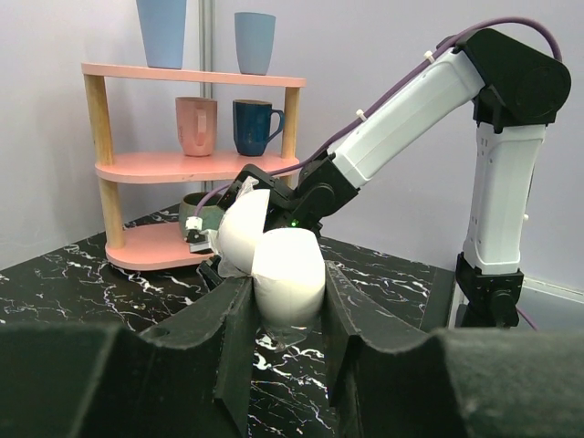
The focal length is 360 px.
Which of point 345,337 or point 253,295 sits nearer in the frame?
point 345,337

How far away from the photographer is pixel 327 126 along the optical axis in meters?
0.86

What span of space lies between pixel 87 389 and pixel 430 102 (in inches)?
16.63

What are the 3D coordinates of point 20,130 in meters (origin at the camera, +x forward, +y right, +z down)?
(0.614, -0.476, -0.161)

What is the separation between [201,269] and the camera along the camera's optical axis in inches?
18.54

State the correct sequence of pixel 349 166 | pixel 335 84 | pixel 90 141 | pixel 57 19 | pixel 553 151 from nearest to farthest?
pixel 349 166 → pixel 57 19 → pixel 553 151 → pixel 90 141 → pixel 335 84

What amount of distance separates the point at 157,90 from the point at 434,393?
3.146 ft

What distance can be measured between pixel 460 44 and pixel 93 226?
2.569 feet

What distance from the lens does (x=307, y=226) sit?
1.440 ft

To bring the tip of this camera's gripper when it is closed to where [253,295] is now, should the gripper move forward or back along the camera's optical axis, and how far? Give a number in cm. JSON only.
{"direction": "back", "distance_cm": 3.5}

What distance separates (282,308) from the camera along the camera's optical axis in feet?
0.36

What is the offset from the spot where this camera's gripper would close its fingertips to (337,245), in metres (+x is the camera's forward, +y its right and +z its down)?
(0.702, 0.107, 0.035)

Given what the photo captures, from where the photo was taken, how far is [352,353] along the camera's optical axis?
61 millimetres

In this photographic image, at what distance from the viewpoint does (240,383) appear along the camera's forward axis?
8.6 cm

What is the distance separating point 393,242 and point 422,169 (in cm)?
19.3

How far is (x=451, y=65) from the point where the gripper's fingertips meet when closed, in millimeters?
332

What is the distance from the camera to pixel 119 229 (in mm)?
681

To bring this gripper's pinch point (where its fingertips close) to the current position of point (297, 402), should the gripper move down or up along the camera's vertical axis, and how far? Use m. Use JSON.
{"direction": "down", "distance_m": 0.203}

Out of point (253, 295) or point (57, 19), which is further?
point (57, 19)

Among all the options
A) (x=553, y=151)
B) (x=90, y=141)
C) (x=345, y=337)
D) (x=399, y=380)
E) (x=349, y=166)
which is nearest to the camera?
(x=399, y=380)

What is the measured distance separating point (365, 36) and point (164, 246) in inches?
24.11

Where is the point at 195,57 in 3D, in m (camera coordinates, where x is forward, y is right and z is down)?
(0.939, -0.259, -0.440)

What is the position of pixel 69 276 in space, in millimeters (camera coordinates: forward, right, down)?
(639, -405, 99)

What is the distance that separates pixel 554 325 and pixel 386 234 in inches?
15.01

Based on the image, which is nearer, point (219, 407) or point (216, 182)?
point (219, 407)

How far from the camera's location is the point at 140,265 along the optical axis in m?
0.65

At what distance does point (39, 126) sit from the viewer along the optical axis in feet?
2.10
